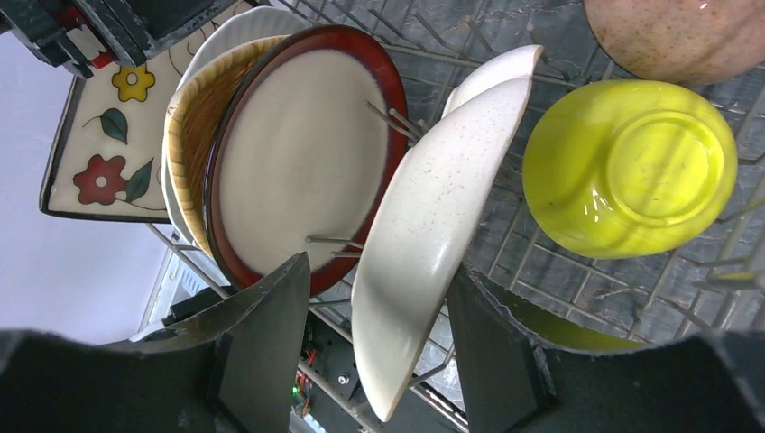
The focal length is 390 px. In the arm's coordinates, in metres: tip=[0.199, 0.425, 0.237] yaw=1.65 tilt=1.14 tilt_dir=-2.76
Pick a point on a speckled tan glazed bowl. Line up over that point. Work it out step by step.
Speckled tan glazed bowl: pixel (689, 42)
Going straight down, the gripper lands at: (376, 261)
Offset right in the image ~ 0.117 m
Offset up in the image ~ 0.112 m
Image right, in the arm's axes = (cos(yaw), sin(yaw)) = (cos(1.65), sin(1.65)) = (-0.079, 0.997)
Image up, in the arm's axes = (-sin(yaw), cos(yaw)) = (-0.997, -0.079)
Move = offset right * image right + offset up * image up = 0.117 * (-0.079, 0.997) + 0.112 * (-0.997, -0.079) = (-0.121, 0.108) m
Goal = tip + move = (0.199, 0.425) + (-0.121, 0.108) = (0.078, 0.533) m
Length of the move = sqrt((-0.121)**2 + 0.108**2) = 0.162 m
Lined up before moving (within 0.02 m)? 0.162 >= 0.02, so no
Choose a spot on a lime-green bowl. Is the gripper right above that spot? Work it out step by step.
Lime-green bowl: pixel (631, 160)
Going straight down, the gripper lands at: (376, 261)
Offset right in the image ~ 0.087 m
Offset up in the image ~ 0.054 m
Image right, in the arm's axes = (cos(yaw), sin(yaw)) = (cos(1.65), sin(1.65)) = (-0.079, 0.997)
Image up, in the arm's axes = (-sin(yaw), cos(yaw)) = (-0.997, -0.079)
Move = offset right * image right + offset up * image up = 0.087 * (-0.079, 0.997) + 0.054 * (-0.997, -0.079) = (-0.061, 0.082) m
Goal = tip + move = (0.199, 0.425) + (-0.061, 0.082) = (0.138, 0.507) m
Length of the move = sqrt((-0.061)**2 + 0.082**2) = 0.102 m
Lined up (within 0.02 m)? 0.102 >= 0.02, so no
